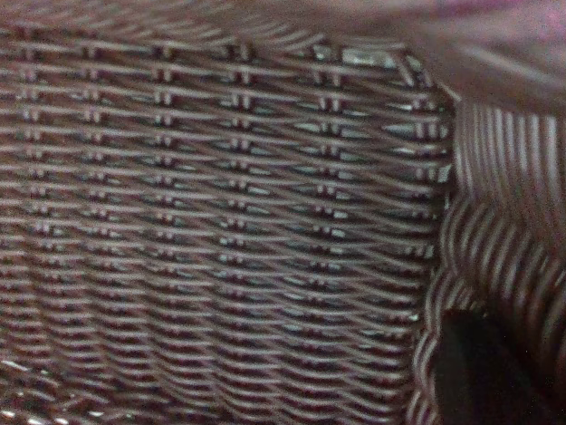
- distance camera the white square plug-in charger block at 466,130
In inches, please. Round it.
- Not in view.
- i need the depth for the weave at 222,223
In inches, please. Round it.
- 7 inches.
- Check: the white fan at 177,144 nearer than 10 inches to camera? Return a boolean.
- Not in the image.
